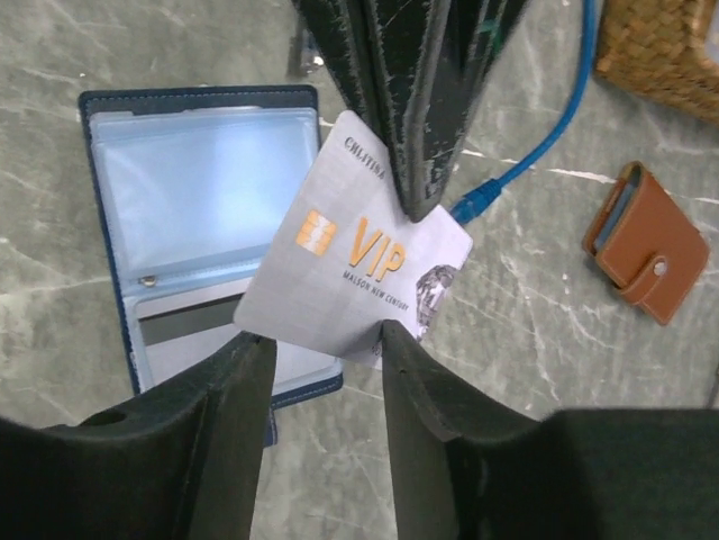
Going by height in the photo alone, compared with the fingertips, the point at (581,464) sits lower.
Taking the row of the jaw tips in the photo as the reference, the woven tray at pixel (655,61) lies above it.
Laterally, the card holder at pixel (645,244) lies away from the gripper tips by 213 mm right.
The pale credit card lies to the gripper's right.
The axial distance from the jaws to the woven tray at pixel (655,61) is 190 mm.
